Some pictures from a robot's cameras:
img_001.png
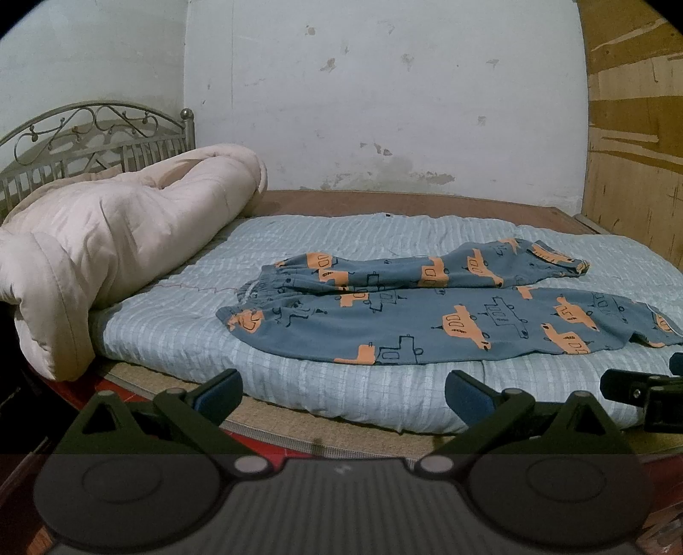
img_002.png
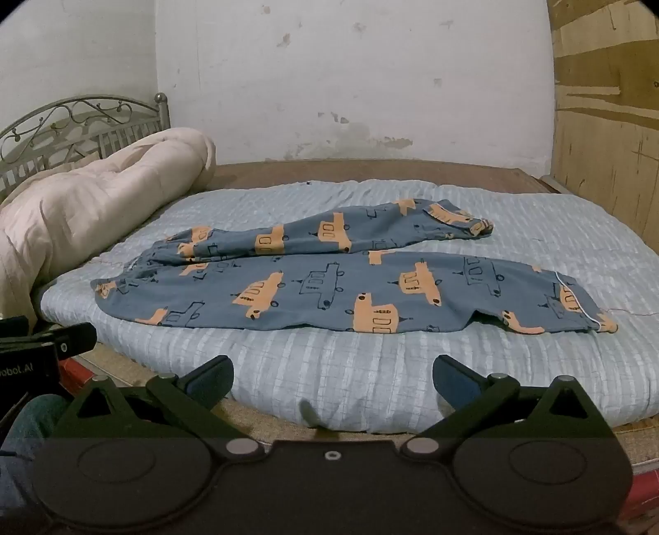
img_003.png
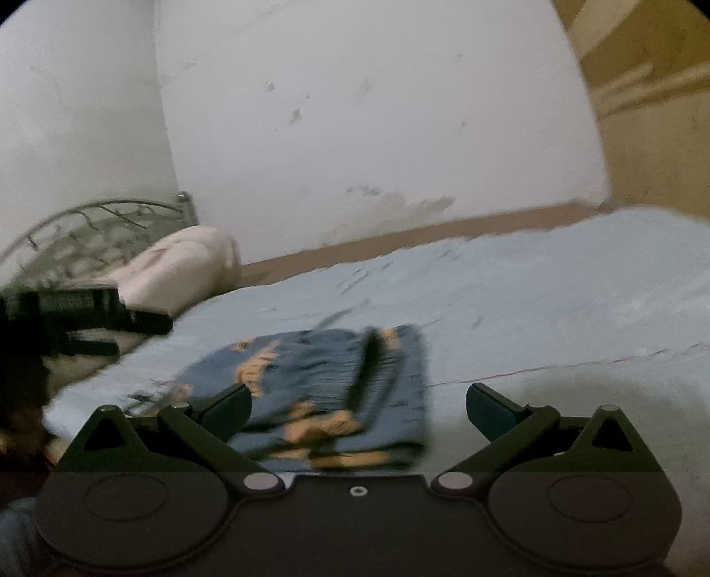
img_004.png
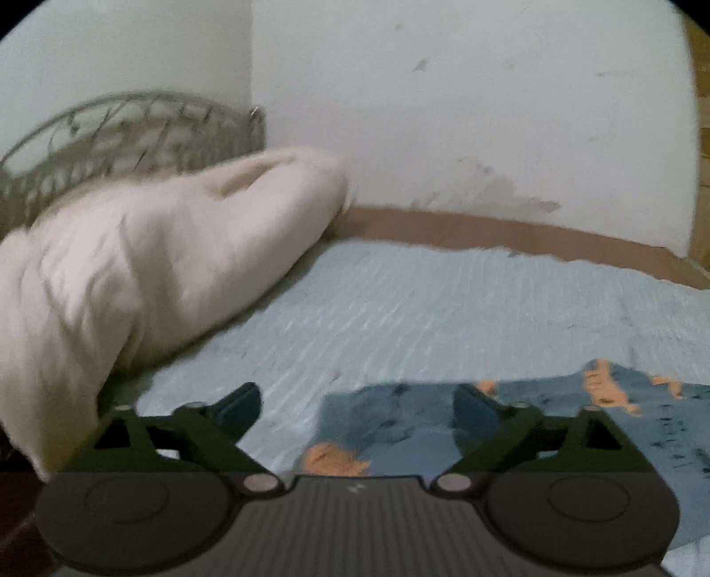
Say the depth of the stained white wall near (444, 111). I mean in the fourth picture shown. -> approx. 1.210 m
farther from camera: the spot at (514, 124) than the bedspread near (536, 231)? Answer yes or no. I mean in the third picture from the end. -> yes
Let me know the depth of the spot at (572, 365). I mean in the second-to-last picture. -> approx. 0.184 m
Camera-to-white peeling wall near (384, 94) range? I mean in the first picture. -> approx. 1.317 m
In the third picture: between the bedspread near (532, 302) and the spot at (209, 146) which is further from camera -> the spot at (209, 146)
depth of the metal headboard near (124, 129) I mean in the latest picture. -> approx. 0.904 m
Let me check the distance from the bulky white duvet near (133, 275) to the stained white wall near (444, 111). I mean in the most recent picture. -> approx. 1.388 m
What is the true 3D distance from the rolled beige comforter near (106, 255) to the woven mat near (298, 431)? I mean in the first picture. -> approx. 0.355 m
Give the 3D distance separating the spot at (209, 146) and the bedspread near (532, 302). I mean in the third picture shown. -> approx. 1.956 m
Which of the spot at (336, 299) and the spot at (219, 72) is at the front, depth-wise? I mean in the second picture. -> the spot at (336, 299)
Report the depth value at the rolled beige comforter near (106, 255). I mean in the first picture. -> approx. 0.352 m
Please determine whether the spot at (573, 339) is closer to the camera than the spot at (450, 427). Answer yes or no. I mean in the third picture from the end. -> no
